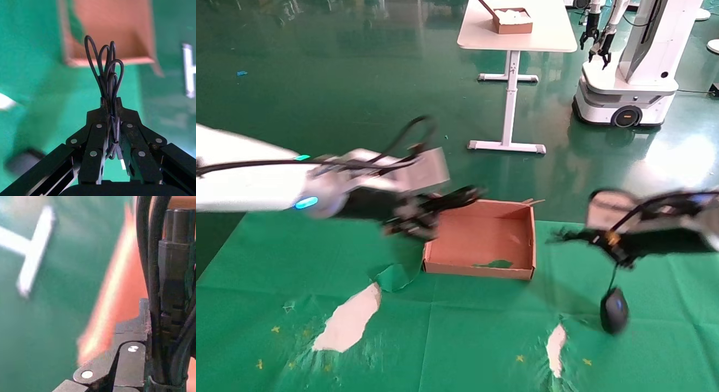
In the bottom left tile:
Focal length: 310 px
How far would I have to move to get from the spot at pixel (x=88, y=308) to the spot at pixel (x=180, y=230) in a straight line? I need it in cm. 36.8cm
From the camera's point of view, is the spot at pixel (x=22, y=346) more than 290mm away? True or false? True
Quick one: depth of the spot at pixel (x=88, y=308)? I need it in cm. 48.4cm
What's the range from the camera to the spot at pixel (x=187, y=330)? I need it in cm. 13.2cm
